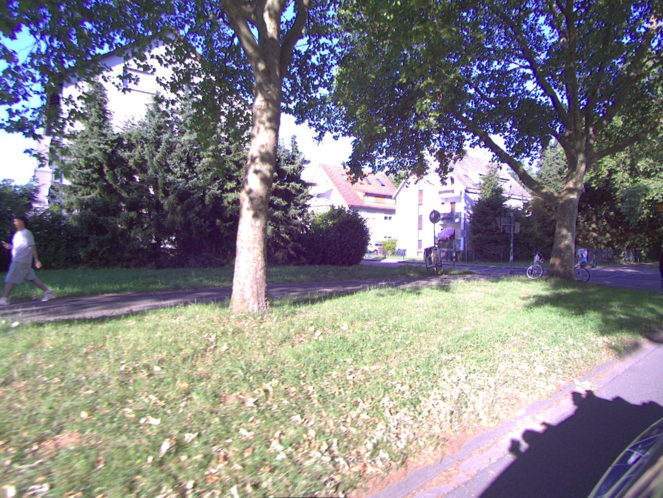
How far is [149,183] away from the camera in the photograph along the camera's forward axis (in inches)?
830

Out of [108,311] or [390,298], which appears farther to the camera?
[390,298]

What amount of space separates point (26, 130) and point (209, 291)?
5327 millimetres

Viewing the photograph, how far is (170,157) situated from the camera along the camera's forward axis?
20474mm

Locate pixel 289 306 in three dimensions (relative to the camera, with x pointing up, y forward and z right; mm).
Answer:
(-940, 6949, -728)

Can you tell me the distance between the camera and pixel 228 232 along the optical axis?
21.7 metres

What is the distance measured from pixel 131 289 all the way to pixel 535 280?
1274 centimetres

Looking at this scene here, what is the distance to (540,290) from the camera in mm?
11678

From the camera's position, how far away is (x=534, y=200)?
4628 centimetres

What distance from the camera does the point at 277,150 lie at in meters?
6.79

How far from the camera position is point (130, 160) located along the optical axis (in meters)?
19.6

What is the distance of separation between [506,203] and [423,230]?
9.98m

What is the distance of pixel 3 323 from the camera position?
563 cm

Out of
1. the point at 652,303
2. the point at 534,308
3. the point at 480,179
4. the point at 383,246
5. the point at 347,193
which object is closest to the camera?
the point at 534,308

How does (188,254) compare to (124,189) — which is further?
(188,254)

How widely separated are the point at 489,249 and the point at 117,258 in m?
32.1

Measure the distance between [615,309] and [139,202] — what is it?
1947 cm

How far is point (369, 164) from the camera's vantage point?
2046 centimetres

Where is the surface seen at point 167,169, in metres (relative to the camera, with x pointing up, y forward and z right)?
(4.00, 21.11, -8.64)

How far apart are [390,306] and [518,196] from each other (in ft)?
152

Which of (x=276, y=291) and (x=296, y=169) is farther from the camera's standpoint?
(x=296, y=169)

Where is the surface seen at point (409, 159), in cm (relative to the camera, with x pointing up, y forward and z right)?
(434, 2093, 389)

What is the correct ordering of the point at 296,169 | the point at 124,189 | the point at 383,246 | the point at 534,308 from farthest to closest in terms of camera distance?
1. the point at 383,246
2. the point at 296,169
3. the point at 124,189
4. the point at 534,308
